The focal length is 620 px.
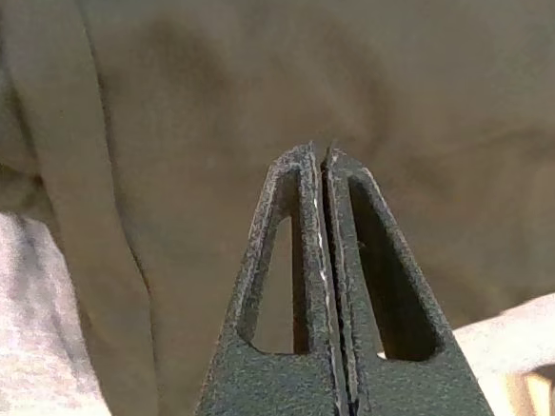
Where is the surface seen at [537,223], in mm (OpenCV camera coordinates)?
(82, 5, 196)

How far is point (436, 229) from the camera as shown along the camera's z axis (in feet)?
0.614

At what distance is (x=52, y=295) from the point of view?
0.577ft

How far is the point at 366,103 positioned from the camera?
0.170 metres

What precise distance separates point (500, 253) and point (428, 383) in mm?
126

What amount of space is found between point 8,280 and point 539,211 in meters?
0.160

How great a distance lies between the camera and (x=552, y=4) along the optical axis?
17.3cm

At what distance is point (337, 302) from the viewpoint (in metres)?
0.091

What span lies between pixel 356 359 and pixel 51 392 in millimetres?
148

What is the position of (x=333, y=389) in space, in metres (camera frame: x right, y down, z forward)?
(0.007, 0.023, 0.078)

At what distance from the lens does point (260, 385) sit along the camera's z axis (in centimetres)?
7.8

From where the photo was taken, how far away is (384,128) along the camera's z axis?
0.554ft

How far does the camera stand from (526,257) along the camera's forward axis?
19.9cm
